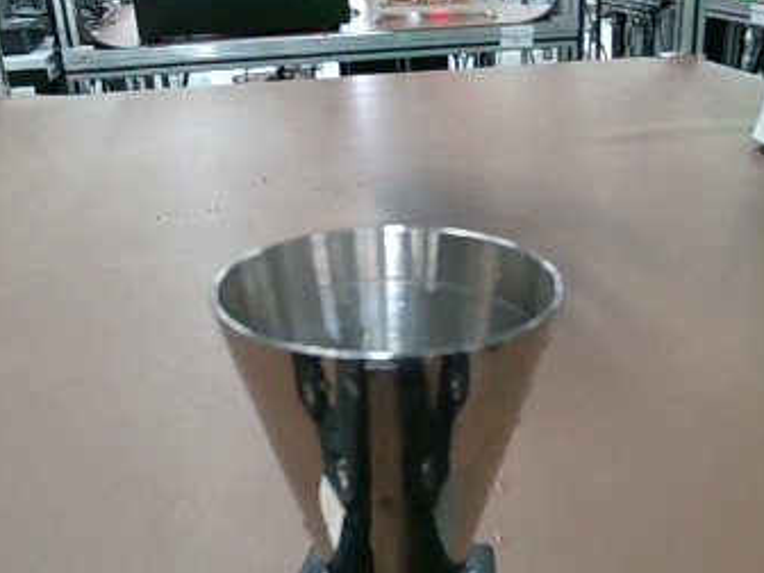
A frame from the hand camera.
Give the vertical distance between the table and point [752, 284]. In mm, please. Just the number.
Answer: 0
